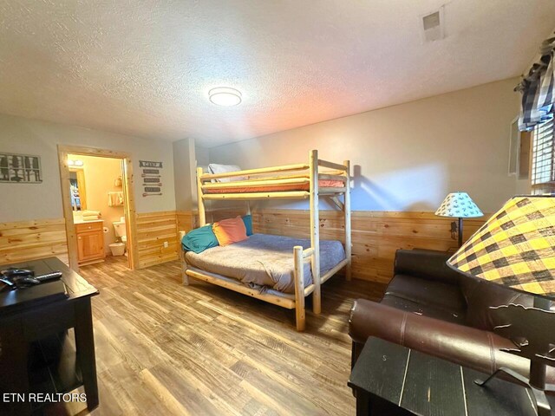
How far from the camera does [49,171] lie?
2.97m

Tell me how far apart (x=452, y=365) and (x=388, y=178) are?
233 centimetres

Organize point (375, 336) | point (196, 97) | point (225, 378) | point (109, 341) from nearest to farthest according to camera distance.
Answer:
point (375, 336) → point (225, 378) → point (109, 341) → point (196, 97)

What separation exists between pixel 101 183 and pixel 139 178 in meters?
1.80

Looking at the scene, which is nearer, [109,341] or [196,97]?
[109,341]

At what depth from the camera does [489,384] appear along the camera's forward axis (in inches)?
31.3

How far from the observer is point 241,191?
275 centimetres

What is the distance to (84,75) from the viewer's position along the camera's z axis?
1861 mm

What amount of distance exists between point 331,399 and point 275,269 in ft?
3.39

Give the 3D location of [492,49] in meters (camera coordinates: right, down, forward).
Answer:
(1.61, -1.18, 1.67)

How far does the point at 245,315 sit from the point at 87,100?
2792 millimetres

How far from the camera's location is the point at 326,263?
254cm

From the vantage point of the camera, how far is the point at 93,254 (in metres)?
4.16

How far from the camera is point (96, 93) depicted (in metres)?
2.19

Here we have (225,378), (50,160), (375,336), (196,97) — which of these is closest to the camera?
(375,336)

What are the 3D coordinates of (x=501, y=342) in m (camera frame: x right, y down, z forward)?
(0.91, 0.55, 0.91)

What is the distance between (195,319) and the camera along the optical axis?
2.25m

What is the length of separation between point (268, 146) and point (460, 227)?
2910 millimetres

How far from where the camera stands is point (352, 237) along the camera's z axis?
3146mm

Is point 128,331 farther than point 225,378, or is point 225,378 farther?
point 128,331

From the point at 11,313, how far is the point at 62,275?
0.46 m

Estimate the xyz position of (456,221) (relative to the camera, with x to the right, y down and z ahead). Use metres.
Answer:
(1.96, 0.15, 2.44)

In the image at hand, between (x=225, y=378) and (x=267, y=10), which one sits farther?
(x=225, y=378)
